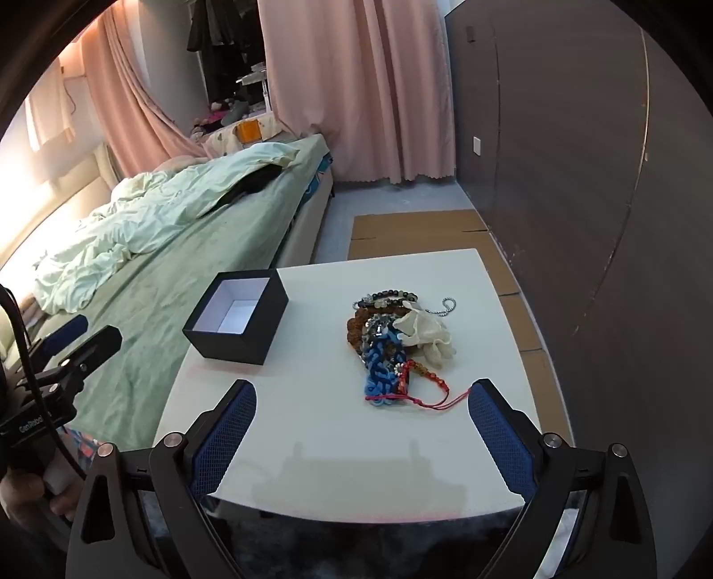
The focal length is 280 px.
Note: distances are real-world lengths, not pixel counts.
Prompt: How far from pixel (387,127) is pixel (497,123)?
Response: 0.72 m

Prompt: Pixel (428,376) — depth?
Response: 0.28 m

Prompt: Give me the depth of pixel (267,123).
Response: 1.44 m

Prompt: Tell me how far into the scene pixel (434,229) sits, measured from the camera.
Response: 1.29 m

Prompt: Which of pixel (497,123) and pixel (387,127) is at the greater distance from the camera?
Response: Pixel (387,127)

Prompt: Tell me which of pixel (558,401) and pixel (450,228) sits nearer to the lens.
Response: Pixel (558,401)

